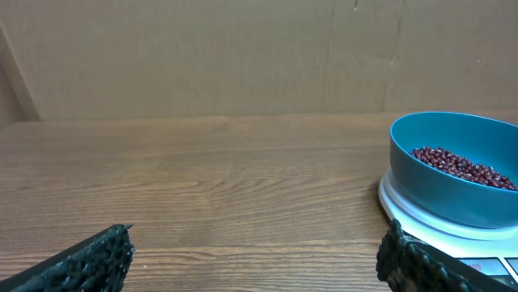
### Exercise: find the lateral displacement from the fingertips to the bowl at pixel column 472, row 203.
0.192 metres to the right

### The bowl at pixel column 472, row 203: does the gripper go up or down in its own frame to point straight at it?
down

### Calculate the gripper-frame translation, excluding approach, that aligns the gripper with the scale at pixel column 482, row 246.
0.223 metres to the right, then 0.132 metres down

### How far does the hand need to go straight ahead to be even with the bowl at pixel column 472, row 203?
0.118 metres

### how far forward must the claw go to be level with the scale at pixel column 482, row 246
0.120 metres

